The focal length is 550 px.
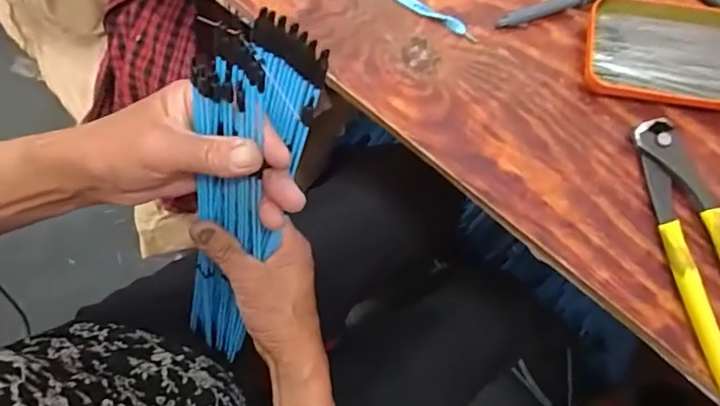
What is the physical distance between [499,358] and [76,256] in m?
0.960

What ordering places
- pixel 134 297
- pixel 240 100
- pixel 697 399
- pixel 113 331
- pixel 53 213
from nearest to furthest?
pixel 240 100 → pixel 53 213 → pixel 113 331 → pixel 134 297 → pixel 697 399

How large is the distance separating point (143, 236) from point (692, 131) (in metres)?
0.776

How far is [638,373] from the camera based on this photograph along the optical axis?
96.1cm

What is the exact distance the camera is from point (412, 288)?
1.986 ft

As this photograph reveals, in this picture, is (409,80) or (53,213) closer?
(53,213)

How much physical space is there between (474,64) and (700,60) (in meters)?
0.170

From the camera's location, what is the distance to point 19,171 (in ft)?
1.102

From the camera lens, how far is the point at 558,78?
415mm

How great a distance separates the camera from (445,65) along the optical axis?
0.417 metres

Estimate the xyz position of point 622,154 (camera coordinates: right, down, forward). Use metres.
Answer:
(0.190, -0.035, 0.395)

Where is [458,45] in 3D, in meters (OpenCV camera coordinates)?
(0.075, -0.120, 0.422)

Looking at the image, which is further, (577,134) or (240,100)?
(577,134)

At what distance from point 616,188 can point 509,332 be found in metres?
0.245

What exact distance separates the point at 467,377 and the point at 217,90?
1.381 ft

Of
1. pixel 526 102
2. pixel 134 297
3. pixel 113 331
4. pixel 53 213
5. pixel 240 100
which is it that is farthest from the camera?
pixel 134 297

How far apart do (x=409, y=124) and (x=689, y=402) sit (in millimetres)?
851

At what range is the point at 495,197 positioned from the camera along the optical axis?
0.385 metres

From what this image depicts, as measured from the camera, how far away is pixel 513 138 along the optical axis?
1.303ft

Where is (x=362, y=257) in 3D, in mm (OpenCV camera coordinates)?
(3, 58, 582)

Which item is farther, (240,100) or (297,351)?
(297,351)

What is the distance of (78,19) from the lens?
2.842ft

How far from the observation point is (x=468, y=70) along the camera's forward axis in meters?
0.414
